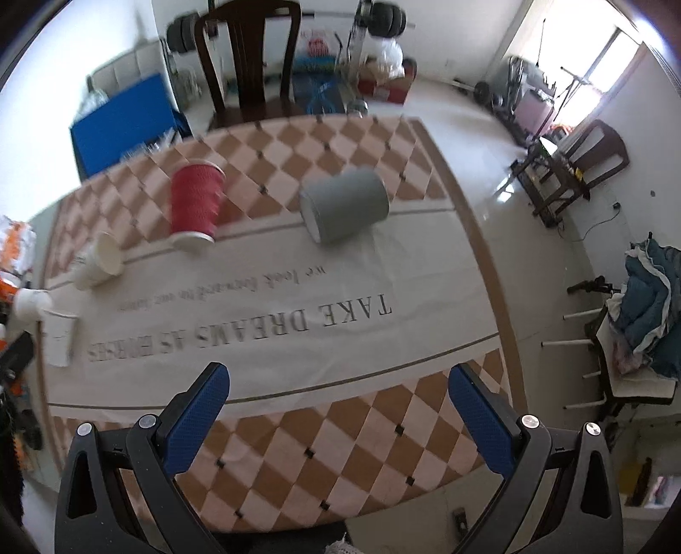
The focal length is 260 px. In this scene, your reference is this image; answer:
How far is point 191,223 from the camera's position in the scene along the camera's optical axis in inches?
11.63

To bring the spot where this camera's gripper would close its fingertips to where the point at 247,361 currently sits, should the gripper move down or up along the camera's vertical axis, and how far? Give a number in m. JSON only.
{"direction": "down", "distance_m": 0.054}

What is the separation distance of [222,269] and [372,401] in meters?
0.268

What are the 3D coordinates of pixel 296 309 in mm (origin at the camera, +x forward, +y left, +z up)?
(339, 55, -25)

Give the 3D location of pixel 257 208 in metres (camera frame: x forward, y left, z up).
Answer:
(0.376, 0.123, 0.124)

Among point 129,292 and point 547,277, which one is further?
point 547,277

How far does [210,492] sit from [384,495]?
0.239m

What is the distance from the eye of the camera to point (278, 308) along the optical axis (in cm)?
33.6

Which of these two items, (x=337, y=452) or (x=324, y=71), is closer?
(x=337, y=452)

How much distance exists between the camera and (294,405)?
0.302 m

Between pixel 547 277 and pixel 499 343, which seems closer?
pixel 499 343

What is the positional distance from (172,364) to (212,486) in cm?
17.9

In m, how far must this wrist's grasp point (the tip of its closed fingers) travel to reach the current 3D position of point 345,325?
0.212

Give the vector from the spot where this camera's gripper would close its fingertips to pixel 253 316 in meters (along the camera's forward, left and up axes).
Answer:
(0.199, 0.111, 0.002)

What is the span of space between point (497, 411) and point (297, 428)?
277mm

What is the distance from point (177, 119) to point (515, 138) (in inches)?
104.24

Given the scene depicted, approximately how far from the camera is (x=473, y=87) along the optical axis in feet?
6.044

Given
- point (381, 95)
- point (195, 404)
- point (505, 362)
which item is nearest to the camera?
point (195, 404)

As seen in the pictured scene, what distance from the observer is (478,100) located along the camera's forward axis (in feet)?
6.094

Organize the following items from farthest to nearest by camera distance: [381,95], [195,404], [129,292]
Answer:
[381,95]
[129,292]
[195,404]

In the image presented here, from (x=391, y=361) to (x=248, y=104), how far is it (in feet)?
3.875

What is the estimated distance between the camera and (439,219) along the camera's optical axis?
413 millimetres

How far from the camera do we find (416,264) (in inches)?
14.98

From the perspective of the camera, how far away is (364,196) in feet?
1.025

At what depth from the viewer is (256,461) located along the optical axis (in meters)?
0.272

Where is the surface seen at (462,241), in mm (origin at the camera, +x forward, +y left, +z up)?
(406, -210, 81)

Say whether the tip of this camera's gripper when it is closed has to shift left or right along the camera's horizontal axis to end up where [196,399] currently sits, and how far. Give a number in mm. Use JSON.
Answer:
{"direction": "left", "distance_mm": 55}
